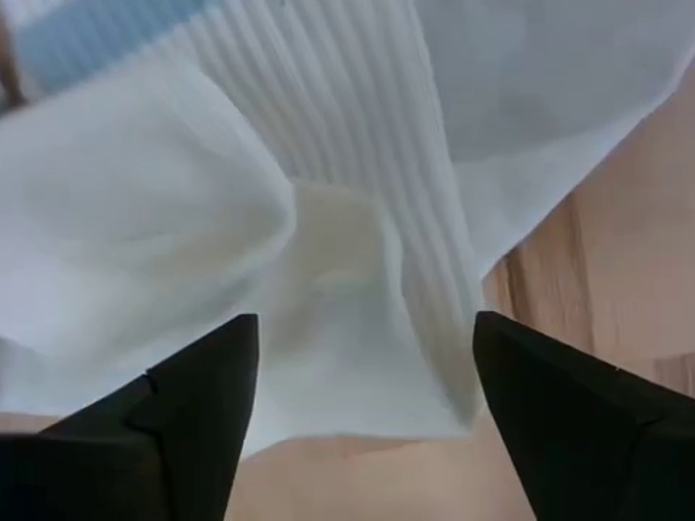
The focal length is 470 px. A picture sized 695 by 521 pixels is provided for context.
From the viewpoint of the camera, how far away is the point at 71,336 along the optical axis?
14.6 cm

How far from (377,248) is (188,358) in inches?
2.71

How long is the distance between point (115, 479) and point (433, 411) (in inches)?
4.77

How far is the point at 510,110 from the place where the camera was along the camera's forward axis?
0.404 ft

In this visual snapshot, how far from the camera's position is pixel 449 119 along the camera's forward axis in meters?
0.126

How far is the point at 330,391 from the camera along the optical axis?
152 millimetres

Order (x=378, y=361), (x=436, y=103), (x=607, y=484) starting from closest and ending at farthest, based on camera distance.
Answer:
(x=607, y=484)
(x=436, y=103)
(x=378, y=361)

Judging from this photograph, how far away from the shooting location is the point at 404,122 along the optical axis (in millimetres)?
124

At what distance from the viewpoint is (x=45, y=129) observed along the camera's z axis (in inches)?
4.98

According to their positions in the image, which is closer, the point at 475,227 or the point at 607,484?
the point at 607,484

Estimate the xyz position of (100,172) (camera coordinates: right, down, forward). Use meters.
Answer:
(-0.069, -0.025, 0.130)

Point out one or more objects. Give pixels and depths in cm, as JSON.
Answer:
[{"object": "white ribbed cloth", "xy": [351, 190], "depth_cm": 13.2}]

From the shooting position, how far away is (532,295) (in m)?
0.138

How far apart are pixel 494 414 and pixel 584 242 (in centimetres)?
6.1

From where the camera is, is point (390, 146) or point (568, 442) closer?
point (568, 442)

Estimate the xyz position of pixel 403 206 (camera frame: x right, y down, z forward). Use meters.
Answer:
(0.015, -0.015, 0.131)

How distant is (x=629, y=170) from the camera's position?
0.124 meters

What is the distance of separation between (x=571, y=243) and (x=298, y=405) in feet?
0.320
